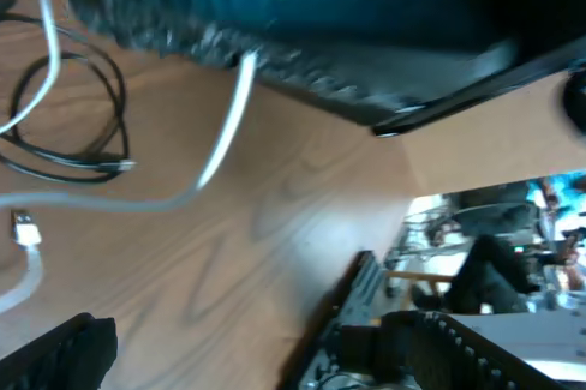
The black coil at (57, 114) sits 12.8 inches from the gripper's fingertips.
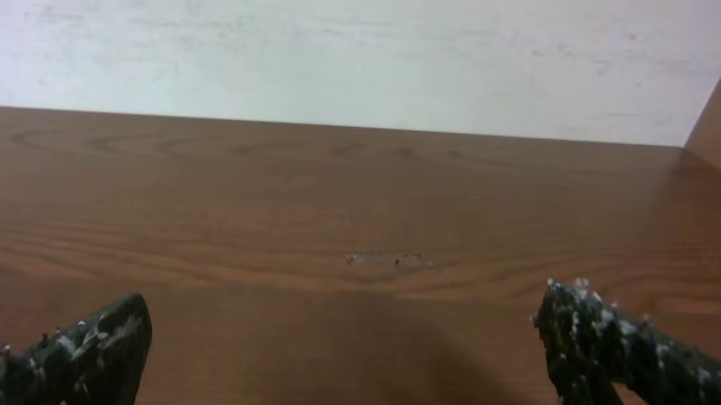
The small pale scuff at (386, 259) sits 10.8 inches from the gripper's fingertips.
